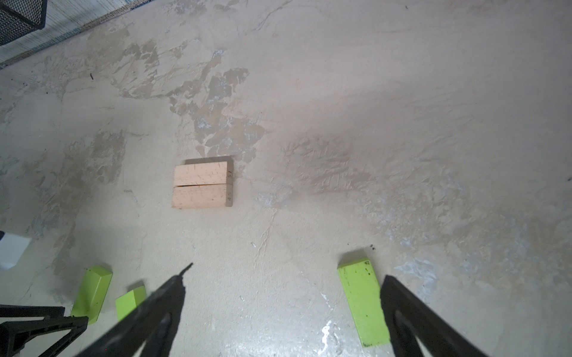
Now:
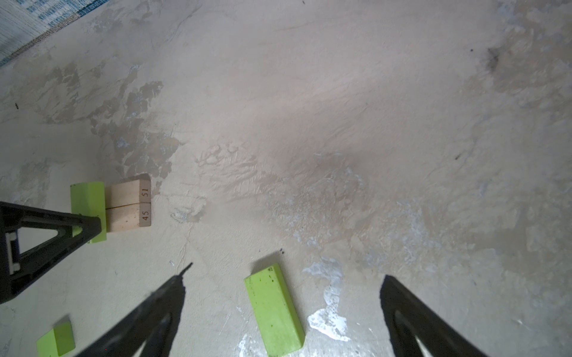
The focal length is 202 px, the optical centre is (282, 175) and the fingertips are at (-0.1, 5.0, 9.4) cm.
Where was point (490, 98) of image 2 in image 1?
out of view
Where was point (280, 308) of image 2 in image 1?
[375, 300]
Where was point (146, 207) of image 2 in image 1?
[230, 188]
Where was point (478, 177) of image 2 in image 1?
out of view
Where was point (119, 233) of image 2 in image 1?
[197, 210]
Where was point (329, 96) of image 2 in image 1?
[430, 103]
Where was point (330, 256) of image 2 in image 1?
[424, 258]
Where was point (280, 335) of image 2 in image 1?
[375, 325]
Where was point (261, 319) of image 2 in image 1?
[356, 308]
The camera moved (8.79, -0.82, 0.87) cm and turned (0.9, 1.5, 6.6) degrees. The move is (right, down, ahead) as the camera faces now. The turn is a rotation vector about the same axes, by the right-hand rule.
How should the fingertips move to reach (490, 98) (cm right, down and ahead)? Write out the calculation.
In image 1: out of view, so can't triangulate
Depth ≈ 16.0 cm
Right of the camera ≈ 16.5 cm
Down from the camera ≈ -5.8 cm
From the fingertips = (right, down, depth) - fingertips = (16.5, -5.8, 16.0) - (-0.1, 5.0, 9.4) = (16.6, -10.8, 6.6) cm
Between the fingers? no
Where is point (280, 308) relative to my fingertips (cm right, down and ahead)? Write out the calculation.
In image 1: (375, 300)
Lens distortion: small
With the camera's turn undone = (375, 300) rotated by (-0.9, -1.5, -6.6) degrees = (383, 292)
Parallax in x = 383 - 280 = 103 px
Pixels from centre = 383 - 282 = 101 px
Depth = (focal length * move right - pixels from centre * move ahead) / parallax = (202 * 8.79 - 101 * 0.87) / 103 = (1775.58 - 87.87) / 103 = 1687.71 / 103 = 16.4 cm
Right of the camera ≈ -0.1 cm
Down from the camera ≈ 10.1 cm
From the fingertips = (right, down, depth) - fingertips = (-0.1, 10.1, 16.4) - (-0.1, 5.0, 9.4) = (0.0, 5.1, 7.0) cm
Between the fingers? no
